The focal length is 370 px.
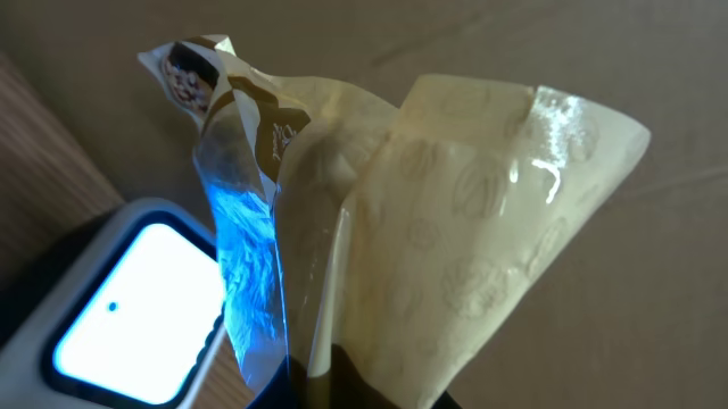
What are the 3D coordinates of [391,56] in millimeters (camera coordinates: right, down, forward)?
(18, -85, 213)

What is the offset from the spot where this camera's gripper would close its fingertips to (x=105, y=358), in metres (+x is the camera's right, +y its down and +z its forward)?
(-0.107, 0.031, 0.058)

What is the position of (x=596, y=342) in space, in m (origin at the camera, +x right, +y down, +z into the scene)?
(0.182, 0.108, 0.281)

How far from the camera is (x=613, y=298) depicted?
0.26 m

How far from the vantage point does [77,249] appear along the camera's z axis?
15.5 centimetres

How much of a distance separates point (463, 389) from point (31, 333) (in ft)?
1.01

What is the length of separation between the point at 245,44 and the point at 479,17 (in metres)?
0.14

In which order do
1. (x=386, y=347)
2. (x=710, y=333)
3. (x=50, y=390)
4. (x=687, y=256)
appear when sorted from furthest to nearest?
(x=710, y=333) → (x=687, y=256) → (x=50, y=390) → (x=386, y=347)

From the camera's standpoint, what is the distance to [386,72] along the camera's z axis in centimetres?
21.7

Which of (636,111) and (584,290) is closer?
(636,111)

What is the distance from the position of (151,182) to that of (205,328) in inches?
5.38

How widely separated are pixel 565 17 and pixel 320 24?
13.2cm

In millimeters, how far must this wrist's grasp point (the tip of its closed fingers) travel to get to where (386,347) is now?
27

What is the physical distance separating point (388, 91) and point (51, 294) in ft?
0.62

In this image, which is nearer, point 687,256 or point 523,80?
point 523,80

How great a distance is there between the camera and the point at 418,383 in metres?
0.06

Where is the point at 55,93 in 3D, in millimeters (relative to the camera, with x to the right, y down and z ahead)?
(-206, -74, 246)

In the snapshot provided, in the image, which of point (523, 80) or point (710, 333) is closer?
point (523, 80)

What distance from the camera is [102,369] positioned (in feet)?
0.50

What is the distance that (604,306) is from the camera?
0.872 ft

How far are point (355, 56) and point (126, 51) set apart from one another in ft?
0.49

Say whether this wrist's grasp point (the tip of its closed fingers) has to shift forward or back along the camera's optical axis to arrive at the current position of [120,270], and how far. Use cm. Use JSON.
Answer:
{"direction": "forward", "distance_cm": 6.7}

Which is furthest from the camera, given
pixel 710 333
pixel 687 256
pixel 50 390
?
pixel 710 333

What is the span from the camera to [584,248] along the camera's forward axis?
0.813 ft

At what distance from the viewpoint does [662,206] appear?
0.23m

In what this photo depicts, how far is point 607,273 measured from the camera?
0.25m

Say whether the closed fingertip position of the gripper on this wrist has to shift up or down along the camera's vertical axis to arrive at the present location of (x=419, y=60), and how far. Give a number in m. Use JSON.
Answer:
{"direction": "up", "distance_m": 0.117}
